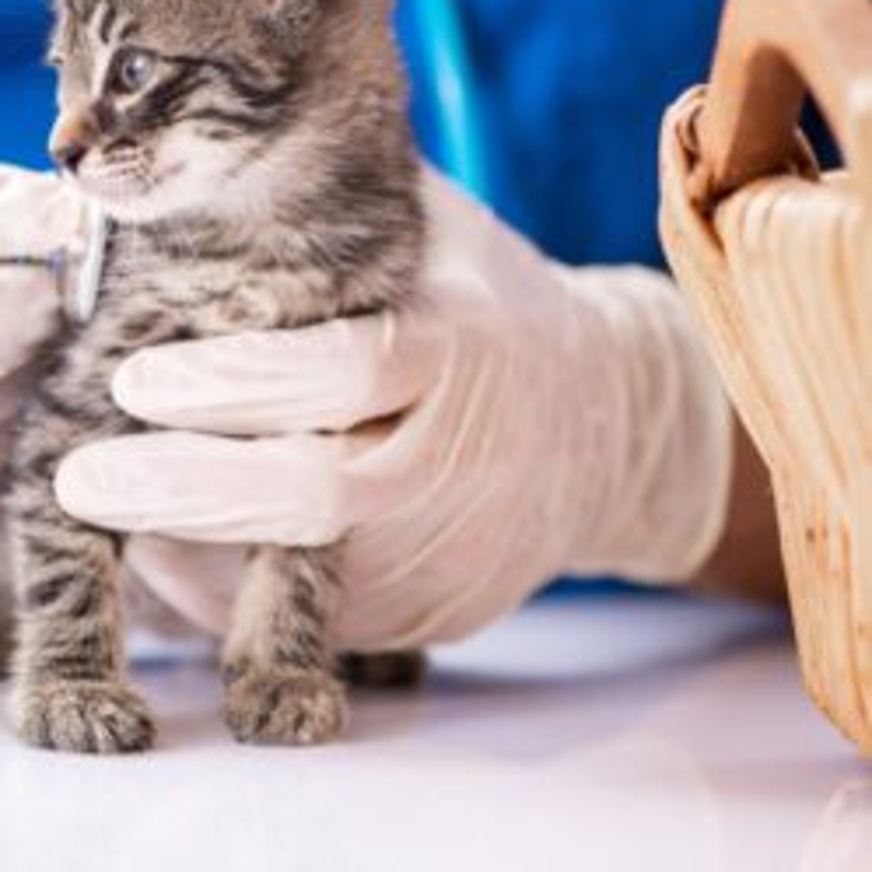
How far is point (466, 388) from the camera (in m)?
1.037
